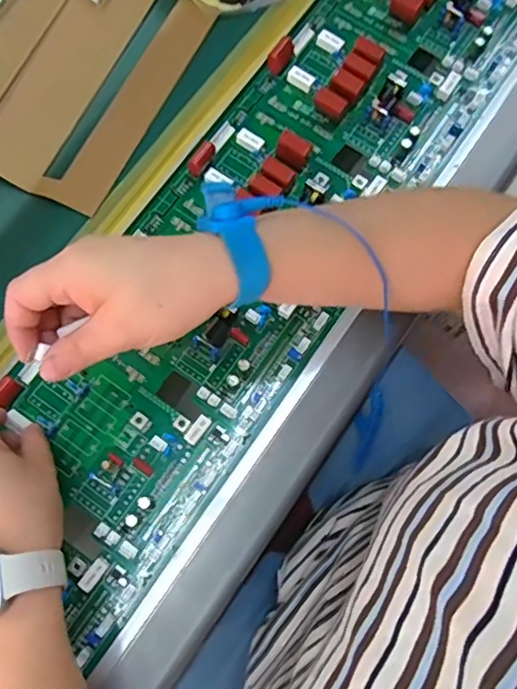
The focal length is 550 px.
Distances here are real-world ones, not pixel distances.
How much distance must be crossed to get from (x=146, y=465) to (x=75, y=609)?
0.354 feet

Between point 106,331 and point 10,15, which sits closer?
point 106,331

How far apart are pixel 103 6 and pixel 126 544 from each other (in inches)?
17.56

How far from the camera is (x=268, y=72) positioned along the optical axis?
0.490 metres

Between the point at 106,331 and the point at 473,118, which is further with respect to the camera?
the point at 473,118

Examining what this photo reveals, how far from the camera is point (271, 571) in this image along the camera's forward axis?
0.549m

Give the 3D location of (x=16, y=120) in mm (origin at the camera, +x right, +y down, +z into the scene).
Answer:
(-198, -181, 450)

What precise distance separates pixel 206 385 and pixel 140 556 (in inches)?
5.16

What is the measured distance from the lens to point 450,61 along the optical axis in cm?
50.3

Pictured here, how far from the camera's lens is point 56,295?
27.7 centimetres

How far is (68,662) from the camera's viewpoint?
296 mm

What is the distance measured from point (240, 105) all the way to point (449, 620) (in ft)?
1.364

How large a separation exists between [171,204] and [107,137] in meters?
0.073

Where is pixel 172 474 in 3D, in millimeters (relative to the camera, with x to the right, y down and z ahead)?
(-63, 95, 392)

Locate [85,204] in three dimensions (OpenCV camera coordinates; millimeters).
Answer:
(-136, -109, 433)

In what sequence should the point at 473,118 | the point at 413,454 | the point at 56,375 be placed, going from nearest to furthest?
1. the point at 56,375
2. the point at 473,118
3. the point at 413,454

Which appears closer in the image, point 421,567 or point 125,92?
point 421,567

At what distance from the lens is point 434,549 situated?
26.7cm

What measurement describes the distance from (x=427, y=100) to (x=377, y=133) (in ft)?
0.174

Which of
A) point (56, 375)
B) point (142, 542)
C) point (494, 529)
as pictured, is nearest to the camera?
point (494, 529)

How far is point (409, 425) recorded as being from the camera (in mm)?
572

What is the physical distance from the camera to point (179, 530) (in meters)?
0.380

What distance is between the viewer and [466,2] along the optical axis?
0.512 meters
